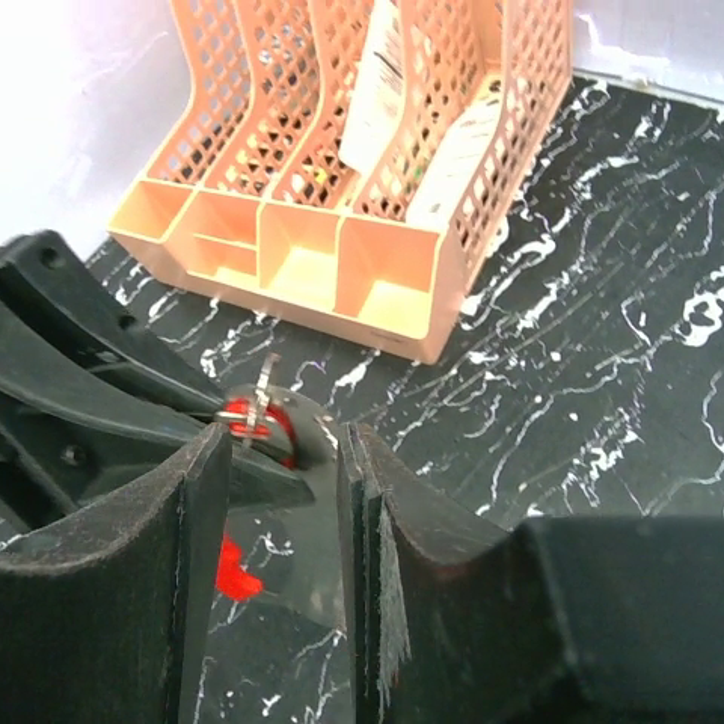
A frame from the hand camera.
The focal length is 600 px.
Q1. What side-to-side motion aligns the claw with the orange slotted file rack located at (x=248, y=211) in centimeters?
A1. 4cm to the left.

Q2. In gripper-forward terms, how far away is the orange slotted file rack from the tips in centimeters?
A2. About 36cm.

